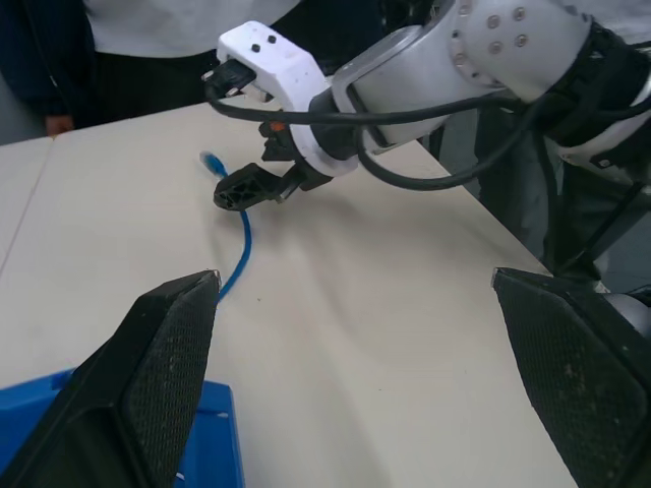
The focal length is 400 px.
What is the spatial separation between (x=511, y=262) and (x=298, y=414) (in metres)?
0.177

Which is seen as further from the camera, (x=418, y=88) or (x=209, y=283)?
(x=418, y=88)

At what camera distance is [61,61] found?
0.583 m

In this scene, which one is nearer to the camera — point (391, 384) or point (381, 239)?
point (391, 384)

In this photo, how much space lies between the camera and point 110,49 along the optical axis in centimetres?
59.9

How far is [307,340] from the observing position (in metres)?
0.244

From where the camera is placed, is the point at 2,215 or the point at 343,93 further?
the point at 2,215

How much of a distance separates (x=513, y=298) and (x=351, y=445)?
0.140m

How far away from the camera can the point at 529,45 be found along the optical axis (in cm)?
20.2

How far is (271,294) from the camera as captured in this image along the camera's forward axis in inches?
10.70

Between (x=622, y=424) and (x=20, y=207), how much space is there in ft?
1.536

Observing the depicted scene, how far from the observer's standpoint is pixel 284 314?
25.9 cm

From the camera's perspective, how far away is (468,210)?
31.9 centimetres

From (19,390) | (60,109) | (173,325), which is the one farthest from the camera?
(60,109)

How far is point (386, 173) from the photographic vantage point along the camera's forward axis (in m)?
0.240

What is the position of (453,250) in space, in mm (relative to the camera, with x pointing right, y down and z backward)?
(92, 4, -289)

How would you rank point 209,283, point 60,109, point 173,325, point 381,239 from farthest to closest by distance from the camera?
point 60,109
point 381,239
point 209,283
point 173,325

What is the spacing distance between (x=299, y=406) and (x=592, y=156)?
9.13 inches

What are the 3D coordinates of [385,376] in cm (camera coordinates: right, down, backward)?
(3.3, 7.3, -22.3)

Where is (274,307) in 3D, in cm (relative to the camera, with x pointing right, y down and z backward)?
(-3.4, 4.1, -26.4)

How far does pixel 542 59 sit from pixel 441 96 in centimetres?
5.3

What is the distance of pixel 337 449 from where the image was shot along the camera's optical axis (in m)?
0.197

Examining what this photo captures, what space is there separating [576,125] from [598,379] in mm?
212
